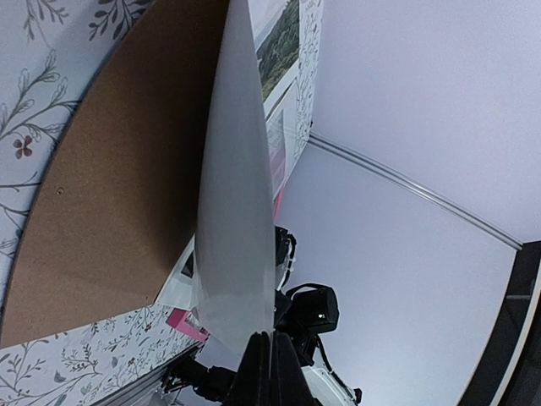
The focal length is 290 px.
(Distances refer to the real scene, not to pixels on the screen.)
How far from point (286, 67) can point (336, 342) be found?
2.561ft

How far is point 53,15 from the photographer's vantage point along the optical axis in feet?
0.278

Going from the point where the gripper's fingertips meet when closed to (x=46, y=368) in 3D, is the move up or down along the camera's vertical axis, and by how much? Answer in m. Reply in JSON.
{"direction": "down", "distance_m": 0.092}

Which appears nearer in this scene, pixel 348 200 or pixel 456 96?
pixel 456 96

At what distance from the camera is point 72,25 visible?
0.097 m

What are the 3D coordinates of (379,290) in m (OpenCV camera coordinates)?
(0.355, 0.290, 0.835)

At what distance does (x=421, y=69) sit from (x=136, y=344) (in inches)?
26.47

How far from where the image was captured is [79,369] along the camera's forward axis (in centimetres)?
21.4

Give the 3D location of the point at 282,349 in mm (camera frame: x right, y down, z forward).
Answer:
(4, 45, 78)

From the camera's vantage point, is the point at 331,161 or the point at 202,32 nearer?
the point at 202,32

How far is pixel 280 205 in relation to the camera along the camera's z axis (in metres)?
0.934

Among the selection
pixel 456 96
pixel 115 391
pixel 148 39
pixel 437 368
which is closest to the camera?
pixel 148 39

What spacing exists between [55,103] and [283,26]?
297 mm

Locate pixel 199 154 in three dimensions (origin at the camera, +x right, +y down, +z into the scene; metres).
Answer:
(-0.068, -0.045, 0.282)

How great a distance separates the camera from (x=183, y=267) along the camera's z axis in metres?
0.359

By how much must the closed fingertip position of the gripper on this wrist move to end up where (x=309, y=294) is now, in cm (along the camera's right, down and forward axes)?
(6.4, 9.4, 32.7)

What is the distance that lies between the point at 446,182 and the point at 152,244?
853 mm

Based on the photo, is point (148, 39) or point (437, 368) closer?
point (148, 39)

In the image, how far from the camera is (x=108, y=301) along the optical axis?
22.6 cm

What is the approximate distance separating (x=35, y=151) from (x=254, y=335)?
0.439 feet

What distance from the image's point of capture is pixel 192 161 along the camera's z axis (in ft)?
0.897

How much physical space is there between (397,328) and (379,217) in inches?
14.60

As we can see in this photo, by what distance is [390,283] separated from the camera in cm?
83.7

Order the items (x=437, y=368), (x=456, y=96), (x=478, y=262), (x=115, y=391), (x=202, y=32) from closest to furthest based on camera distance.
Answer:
(x=202, y=32) < (x=115, y=391) < (x=456, y=96) < (x=437, y=368) < (x=478, y=262)

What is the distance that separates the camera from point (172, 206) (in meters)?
0.273

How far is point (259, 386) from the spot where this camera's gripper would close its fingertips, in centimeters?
3.3

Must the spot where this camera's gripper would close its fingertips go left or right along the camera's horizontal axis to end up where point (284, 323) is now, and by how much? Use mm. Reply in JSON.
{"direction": "right", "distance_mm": 26}
